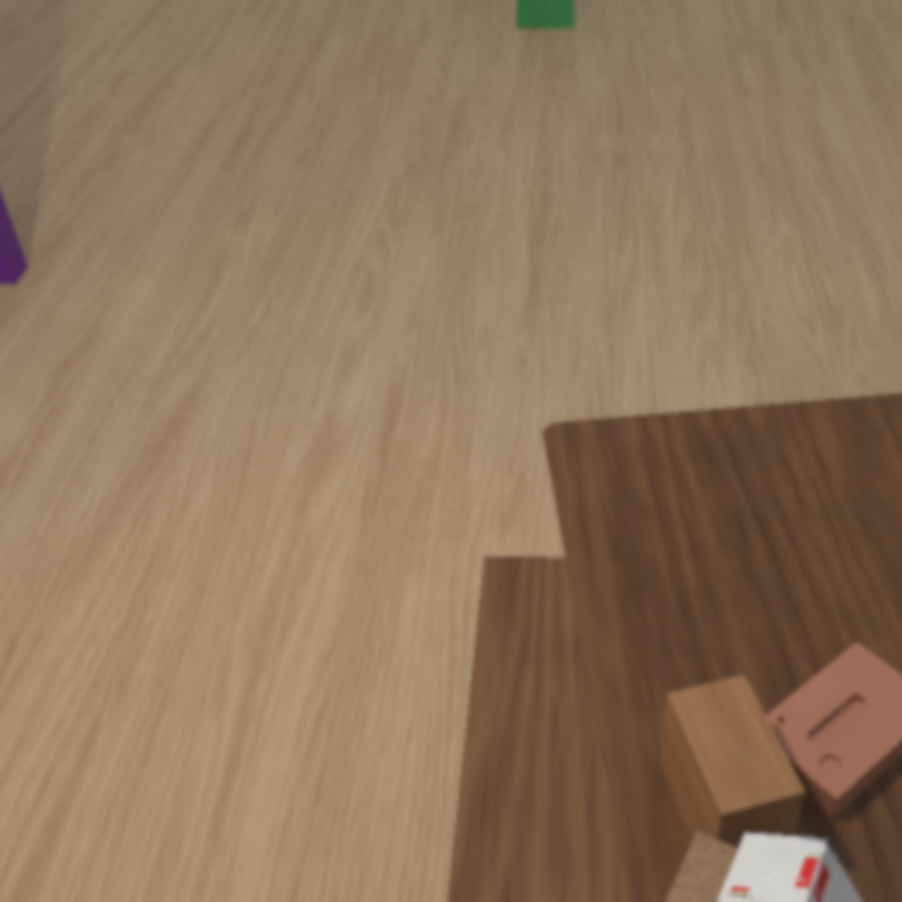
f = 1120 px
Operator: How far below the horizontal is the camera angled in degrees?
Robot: 40 deg
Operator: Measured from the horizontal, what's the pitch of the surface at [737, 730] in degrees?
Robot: 0 deg
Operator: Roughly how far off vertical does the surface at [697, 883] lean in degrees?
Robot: 90 deg
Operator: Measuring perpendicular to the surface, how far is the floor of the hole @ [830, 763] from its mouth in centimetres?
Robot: 0.4 centimeters
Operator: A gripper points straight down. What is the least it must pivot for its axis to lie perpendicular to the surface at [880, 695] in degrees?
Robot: 0 deg
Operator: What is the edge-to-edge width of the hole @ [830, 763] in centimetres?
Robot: 1.3 centimeters
